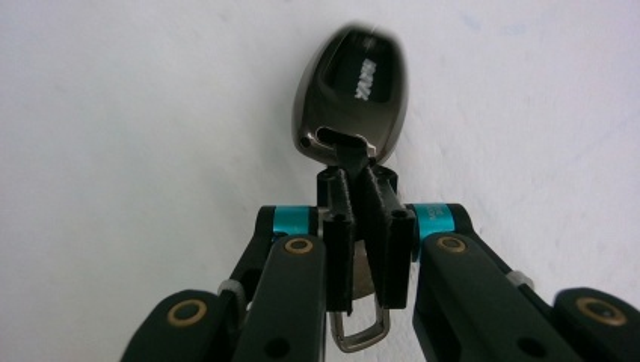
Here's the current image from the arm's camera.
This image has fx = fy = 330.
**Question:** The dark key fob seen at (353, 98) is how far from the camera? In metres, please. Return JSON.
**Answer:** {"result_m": 0.105}

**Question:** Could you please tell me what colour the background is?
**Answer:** The background is a pale greyish white.

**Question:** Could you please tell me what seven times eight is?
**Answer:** Seven times eight is fifty-six.

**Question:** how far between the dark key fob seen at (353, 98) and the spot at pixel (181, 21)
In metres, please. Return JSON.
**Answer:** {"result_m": 0.093}

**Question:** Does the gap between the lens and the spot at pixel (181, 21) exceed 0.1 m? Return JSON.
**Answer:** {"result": true}

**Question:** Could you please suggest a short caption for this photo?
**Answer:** Gripper holding a dark key fob

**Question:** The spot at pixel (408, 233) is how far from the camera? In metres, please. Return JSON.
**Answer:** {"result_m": 0.079}

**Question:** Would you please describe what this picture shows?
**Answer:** A black robotic gripper holds a dark, rounded object resembling a key fob, with a metal loop below it, against a plain pale background.

